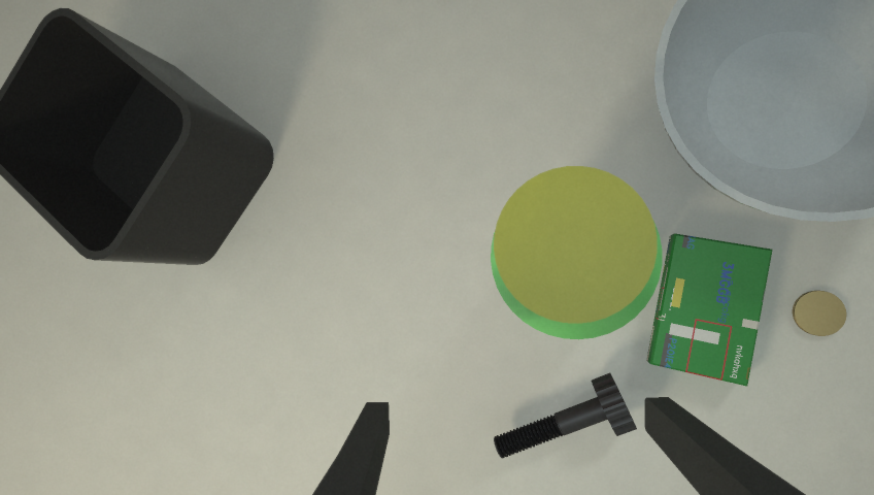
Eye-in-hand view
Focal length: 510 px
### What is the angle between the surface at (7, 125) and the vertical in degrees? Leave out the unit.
0

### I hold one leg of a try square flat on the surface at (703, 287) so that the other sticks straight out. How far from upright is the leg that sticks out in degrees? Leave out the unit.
0

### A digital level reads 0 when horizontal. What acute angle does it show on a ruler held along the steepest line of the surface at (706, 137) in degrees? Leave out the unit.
40

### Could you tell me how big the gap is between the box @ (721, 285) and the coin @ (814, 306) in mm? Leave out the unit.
14

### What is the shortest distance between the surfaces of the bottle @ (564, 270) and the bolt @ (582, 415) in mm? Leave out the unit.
25

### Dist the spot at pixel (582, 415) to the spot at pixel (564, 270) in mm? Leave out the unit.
136

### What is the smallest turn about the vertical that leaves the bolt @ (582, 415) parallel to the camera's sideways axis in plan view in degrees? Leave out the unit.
24

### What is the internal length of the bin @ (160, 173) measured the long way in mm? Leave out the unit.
100

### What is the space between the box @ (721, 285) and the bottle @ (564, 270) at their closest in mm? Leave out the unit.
15

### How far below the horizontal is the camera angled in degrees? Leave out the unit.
74

